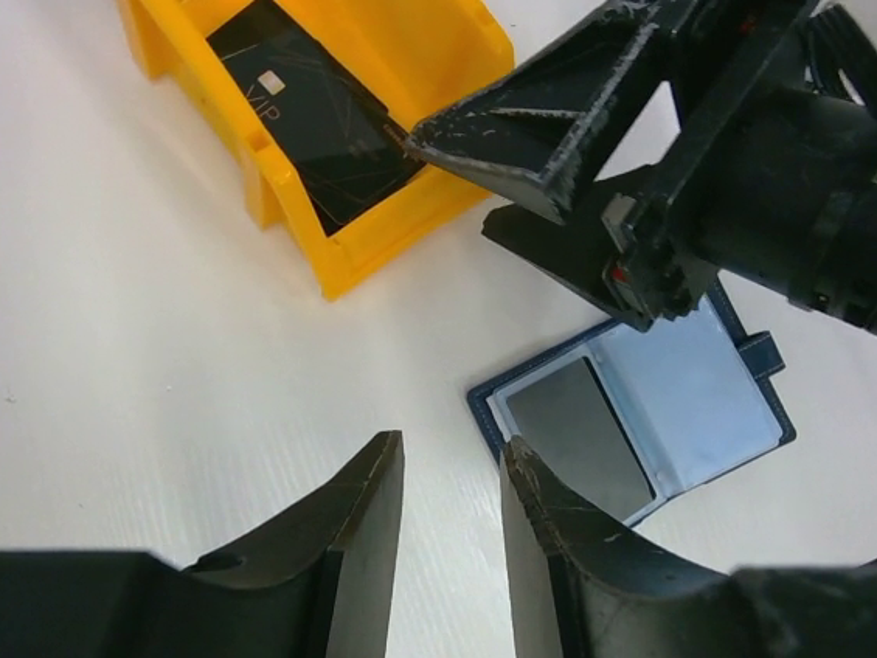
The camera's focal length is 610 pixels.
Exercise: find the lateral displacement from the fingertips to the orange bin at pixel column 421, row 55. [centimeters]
1.3 cm left, approximately.
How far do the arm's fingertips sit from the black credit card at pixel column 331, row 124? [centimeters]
22.3 cm in a straight line.
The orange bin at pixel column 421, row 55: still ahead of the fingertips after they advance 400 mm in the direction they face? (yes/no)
no
